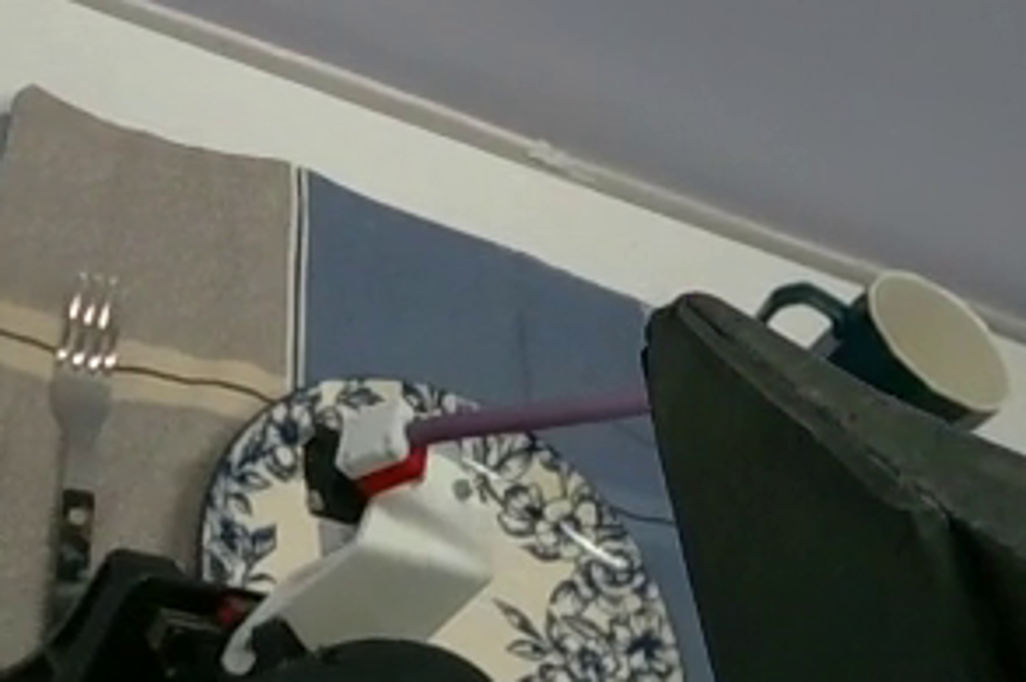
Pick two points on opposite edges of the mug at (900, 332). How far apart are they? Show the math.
True size ≈ 10.9 cm
Opposite edges: (800, 283), (1007, 386)
Size in the image = √((1007 − 800)² + (386 − 283)²) = 231 px
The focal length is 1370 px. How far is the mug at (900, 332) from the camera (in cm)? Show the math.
Distance from the camera = focal length × true size / size in the image = 1370 × 10.9 / 231 = 64.6 cm
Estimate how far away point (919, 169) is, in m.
0.852
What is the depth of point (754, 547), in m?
0.117
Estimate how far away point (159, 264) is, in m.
0.612
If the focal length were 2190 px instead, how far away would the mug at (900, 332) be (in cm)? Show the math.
Distance from the camera = focal length × true size / size in the image = 2190 × 10.9 / 231 = 103.3 cm
